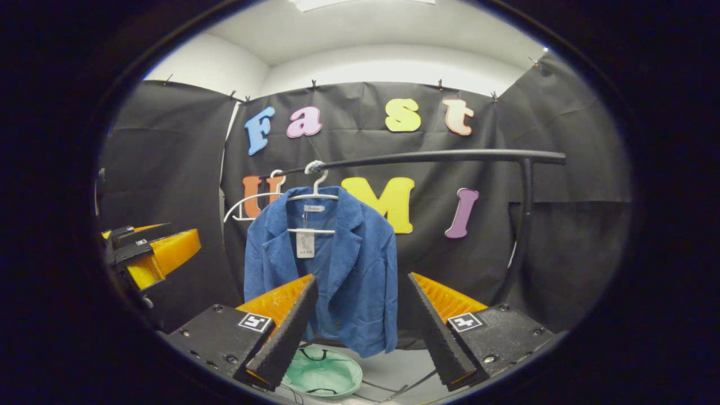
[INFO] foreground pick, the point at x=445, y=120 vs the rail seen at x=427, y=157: the rail seen at x=427, y=157
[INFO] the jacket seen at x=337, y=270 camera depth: 416 mm
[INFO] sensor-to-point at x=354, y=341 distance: 419 mm
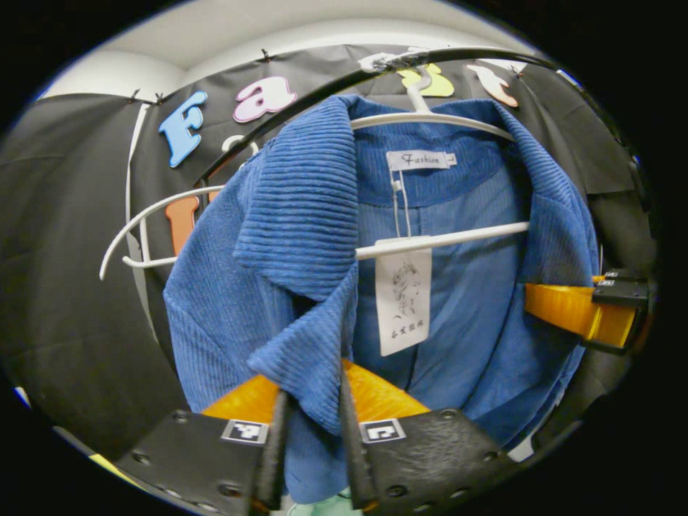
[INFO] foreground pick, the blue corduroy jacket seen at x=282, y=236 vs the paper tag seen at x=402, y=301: the blue corduroy jacket
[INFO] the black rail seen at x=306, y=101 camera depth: 170 mm
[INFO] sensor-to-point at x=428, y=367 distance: 153 mm
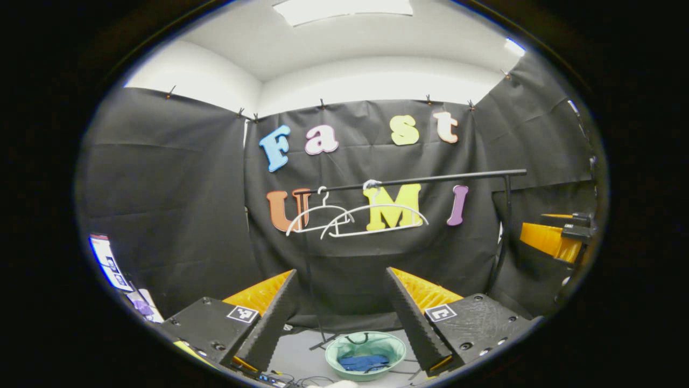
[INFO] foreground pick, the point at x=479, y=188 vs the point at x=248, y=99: the point at x=479, y=188
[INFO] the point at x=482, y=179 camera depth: 799 mm
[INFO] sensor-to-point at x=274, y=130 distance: 1068 mm
